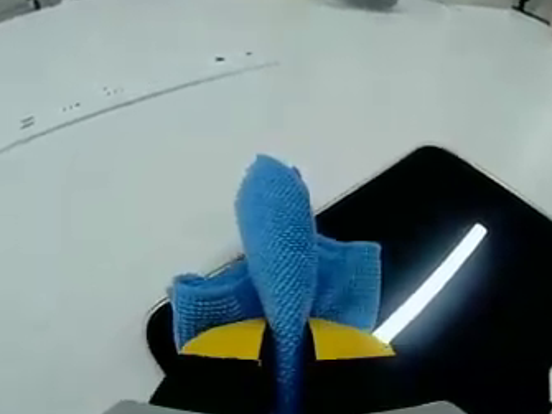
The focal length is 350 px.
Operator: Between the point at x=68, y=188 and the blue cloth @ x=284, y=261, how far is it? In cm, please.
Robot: approximately 15.3 centimetres
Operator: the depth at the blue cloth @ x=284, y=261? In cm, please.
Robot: approximately 12.0 centimetres
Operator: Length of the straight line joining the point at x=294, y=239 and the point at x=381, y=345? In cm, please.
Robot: approximately 5.0 centimetres
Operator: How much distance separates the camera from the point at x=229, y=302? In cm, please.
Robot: approximately 11.7 centimetres
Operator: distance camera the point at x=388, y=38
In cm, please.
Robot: approximately 44.1 centimetres
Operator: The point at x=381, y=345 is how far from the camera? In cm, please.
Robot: approximately 9.2 centimetres
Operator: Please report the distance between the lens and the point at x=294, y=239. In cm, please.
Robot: approximately 12.5 centimetres
